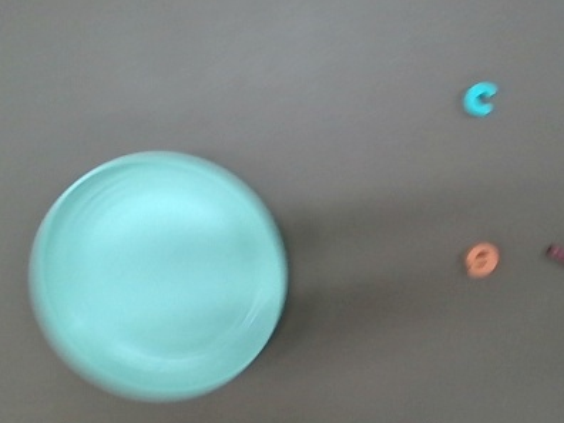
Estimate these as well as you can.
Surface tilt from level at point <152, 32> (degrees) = 0
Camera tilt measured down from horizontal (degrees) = 82
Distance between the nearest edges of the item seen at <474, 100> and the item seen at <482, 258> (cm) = 10.4
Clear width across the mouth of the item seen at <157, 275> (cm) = 18.6
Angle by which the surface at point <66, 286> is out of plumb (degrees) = 63
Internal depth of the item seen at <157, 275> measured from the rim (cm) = 1.9
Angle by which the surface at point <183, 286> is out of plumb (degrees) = 89
